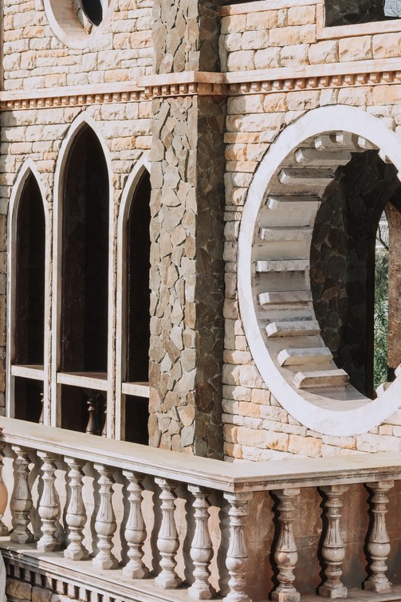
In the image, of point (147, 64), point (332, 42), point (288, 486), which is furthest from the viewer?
point (147, 64)

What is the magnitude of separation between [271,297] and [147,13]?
3.03 meters

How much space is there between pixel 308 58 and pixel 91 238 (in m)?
4.50

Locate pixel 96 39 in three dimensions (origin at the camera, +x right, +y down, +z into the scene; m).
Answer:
(-0.97, -2.45, 14.55)

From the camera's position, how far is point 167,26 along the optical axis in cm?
1316

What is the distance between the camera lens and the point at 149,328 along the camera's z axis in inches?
564

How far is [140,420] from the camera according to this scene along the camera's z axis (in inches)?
574

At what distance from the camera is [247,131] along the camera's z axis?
41.1 feet

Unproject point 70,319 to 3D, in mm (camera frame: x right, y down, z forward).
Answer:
(-1293, 182, 15569)

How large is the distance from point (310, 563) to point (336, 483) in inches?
21.5

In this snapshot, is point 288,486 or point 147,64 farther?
point 147,64

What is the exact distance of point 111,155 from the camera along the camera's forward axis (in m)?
14.3

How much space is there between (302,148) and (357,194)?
10.8ft

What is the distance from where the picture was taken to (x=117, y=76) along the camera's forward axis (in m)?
14.2

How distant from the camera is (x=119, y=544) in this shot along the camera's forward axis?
10338mm

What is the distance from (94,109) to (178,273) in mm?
2444

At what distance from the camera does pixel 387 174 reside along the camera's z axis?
1526cm

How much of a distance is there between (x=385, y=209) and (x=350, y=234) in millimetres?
644

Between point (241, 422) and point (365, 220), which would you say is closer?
point (241, 422)

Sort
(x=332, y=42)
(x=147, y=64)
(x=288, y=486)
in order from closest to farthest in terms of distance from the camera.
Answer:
(x=288, y=486)
(x=332, y=42)
(x=147, y=64)

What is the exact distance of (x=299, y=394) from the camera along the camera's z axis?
1202 cm

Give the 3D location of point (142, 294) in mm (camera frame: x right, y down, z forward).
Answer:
(-542, -60, 14587)

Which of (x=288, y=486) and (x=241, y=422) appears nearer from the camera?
(x=288, y=486)
